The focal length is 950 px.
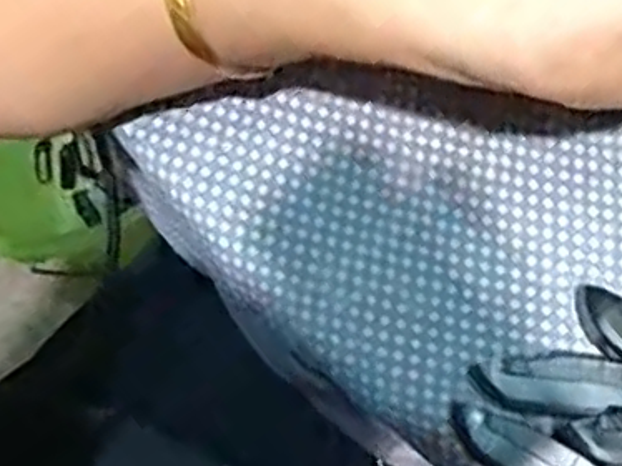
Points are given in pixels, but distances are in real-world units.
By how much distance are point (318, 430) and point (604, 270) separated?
41.1 cm

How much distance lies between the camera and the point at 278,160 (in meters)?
0.32

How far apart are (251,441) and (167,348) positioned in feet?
0.29

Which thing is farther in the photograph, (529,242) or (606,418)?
(529,242)

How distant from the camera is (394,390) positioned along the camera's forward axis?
0.31 metres

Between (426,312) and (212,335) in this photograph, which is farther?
(212,335)

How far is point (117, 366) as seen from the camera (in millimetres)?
659

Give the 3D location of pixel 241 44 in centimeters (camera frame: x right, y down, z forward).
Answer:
(-1.7, -4.9, 25.2)

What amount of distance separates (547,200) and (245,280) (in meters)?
0.10

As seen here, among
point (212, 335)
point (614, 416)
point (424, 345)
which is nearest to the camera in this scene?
point (614, 416)

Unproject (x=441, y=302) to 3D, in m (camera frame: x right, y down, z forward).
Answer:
(0.043, 0.023, 0.308)

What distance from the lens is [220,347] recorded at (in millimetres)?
671

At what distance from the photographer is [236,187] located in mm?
324

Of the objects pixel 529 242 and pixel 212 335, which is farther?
pixel 212 335

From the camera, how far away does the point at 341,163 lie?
0.32 metres

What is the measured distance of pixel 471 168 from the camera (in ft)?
1.04

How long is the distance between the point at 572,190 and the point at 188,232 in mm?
130

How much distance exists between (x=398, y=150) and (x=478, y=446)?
0.333ft

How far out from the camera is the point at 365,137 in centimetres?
32.3

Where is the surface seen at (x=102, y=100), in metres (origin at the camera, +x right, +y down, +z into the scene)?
(-0.064, -0.041, 0.307)

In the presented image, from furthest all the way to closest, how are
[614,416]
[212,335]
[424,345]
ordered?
[212,335] → [424,345] → [614,416]

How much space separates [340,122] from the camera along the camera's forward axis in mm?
324

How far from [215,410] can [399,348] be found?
1.279 ft
